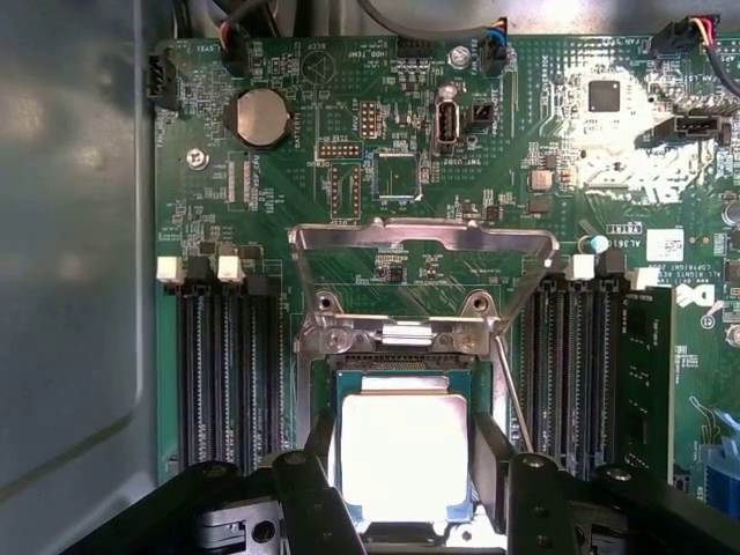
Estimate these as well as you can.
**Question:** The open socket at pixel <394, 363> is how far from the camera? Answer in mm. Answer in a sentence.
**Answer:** From where the picture was taken, the open socket at pixel <394, 363> is about 157 mm away.

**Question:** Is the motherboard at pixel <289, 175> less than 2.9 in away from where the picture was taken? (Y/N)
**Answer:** N

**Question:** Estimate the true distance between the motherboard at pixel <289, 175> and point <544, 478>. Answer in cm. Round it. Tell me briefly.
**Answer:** The motherboard at pixel <289, 175> and point <544, 478> are 13 cm apart.

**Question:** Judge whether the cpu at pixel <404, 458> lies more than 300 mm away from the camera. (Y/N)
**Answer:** N

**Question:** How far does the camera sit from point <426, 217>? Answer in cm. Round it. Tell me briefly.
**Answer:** The camera is separated from point <426, 217> by 16 cm.

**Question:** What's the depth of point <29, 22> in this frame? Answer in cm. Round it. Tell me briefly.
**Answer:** Looking through the camera, point <29, 22> is about 11 cm away.

